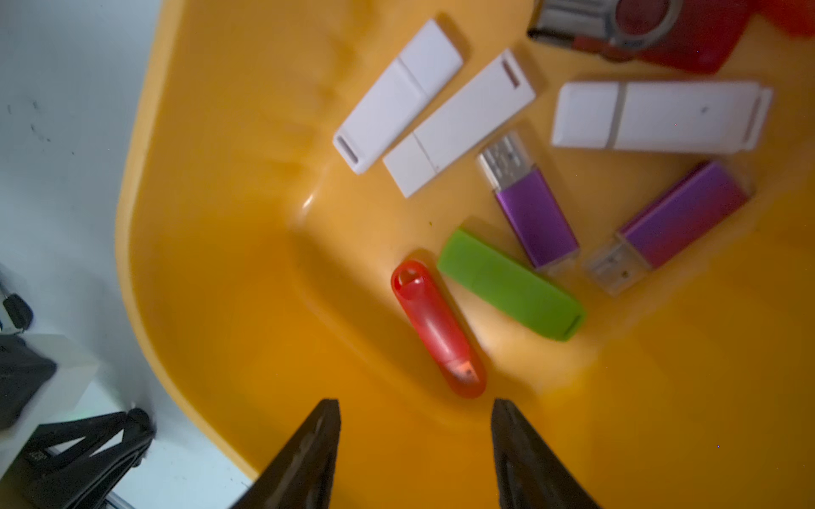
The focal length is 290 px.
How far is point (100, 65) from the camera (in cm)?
14.6
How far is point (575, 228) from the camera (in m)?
0.105
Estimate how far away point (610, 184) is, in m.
0.099
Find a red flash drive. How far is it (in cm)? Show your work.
Location: (436, 326)
Edge pixels: (401, 264), (477, 396)
Size in the image = √((477 - 401)² + (396 - 264)²) = 152 px
Real size ≈ 6.6 cm
Depth = focal length × real size / size in the image = 290 × 6.6 / 152 = 12.6 cm
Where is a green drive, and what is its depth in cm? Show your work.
Location: (512, 286)
Edge pixels: (444, 246), (577, 328)
Size in the image = √((577 - 444)² + (328 - 246)²) = 156 px
Real size ≈ 5.8 cm
Depth = focal length × real size / size in the image = 290 × 5.8 / 156 = 10.8 cm
